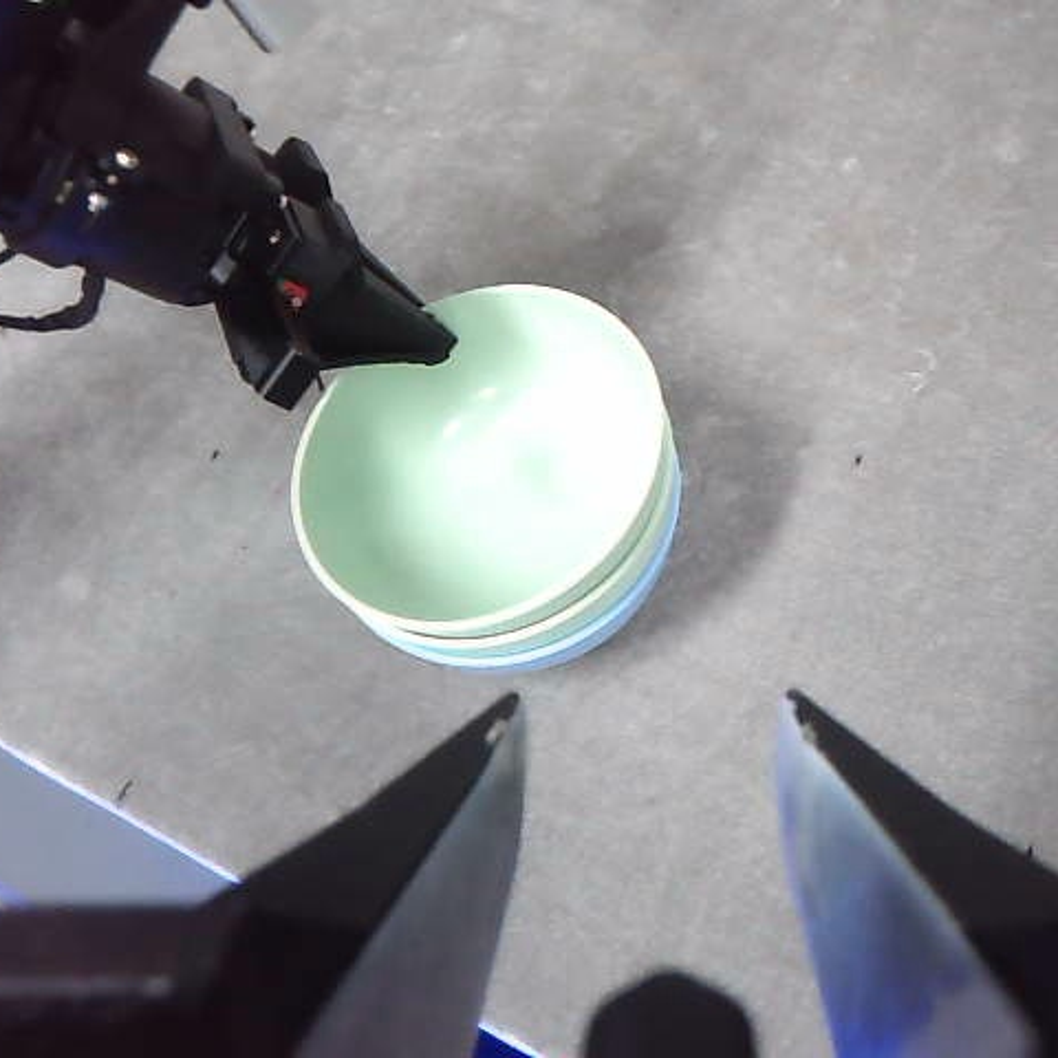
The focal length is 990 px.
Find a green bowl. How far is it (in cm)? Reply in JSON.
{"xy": [472, 490], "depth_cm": 40.6}
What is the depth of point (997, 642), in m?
0.373
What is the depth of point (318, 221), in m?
0.330
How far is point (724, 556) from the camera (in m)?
0.409
